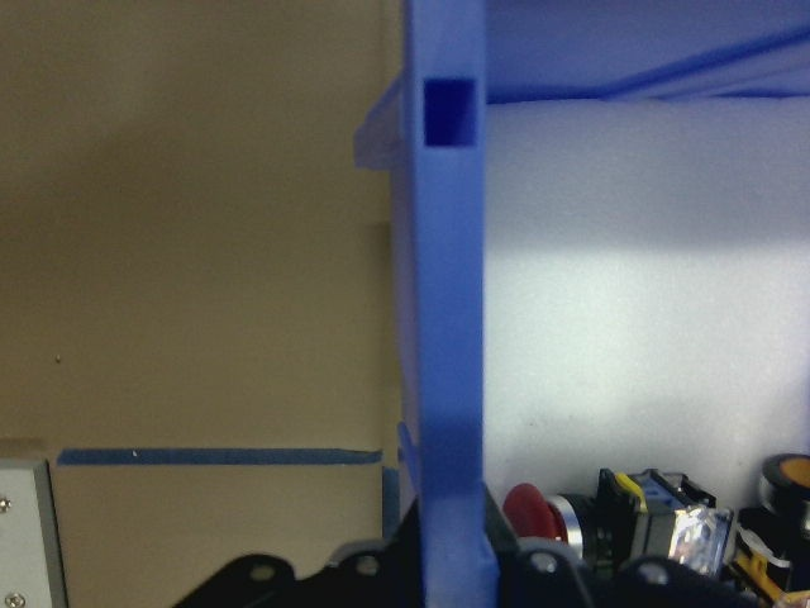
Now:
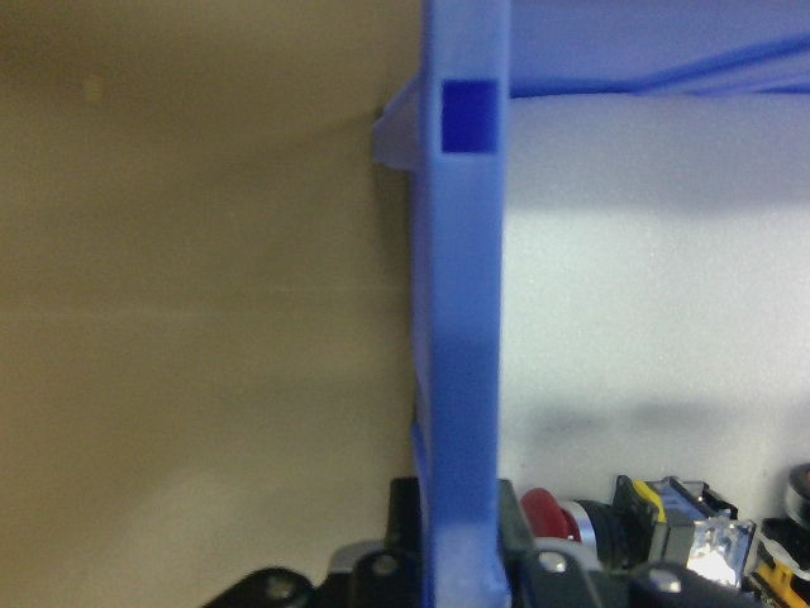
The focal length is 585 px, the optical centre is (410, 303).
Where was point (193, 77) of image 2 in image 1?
out of view
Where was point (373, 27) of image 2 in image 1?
out of view
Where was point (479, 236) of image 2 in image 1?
moved
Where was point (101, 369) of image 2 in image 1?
[70, 38]
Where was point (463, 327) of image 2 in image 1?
moved
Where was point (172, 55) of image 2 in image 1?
out of view
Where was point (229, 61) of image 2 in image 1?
out of view
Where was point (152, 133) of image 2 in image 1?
out of view
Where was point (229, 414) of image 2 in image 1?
[171, 83]
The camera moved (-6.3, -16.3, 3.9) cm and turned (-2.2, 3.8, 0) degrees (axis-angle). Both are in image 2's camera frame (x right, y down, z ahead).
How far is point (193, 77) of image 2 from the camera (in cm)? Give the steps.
In image 1: out of view, so can't triangulate
Depth ~ 20.5 cm
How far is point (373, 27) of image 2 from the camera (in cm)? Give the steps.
In image 1: out of view, so can't triangulate
Depth ~ 20.8 cm
